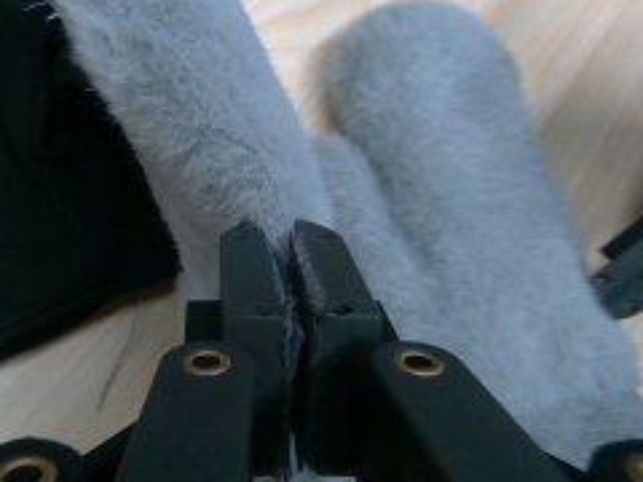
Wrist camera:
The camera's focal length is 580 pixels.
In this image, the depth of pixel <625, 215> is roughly 11 inches.
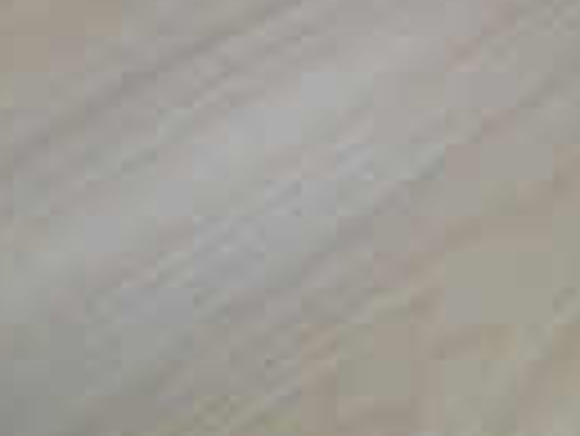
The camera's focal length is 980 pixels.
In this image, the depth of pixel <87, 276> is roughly 11 inches.
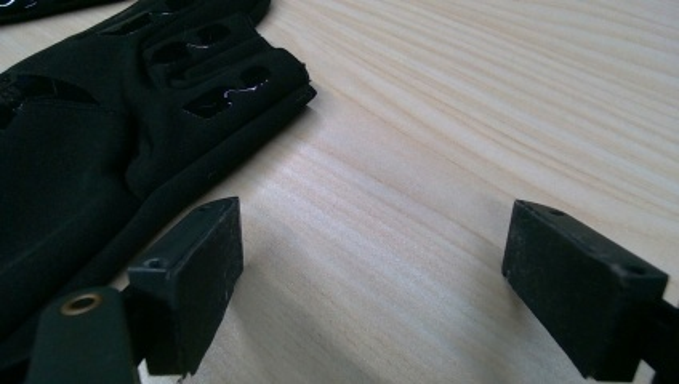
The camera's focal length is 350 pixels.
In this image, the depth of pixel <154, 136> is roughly 5 inches.
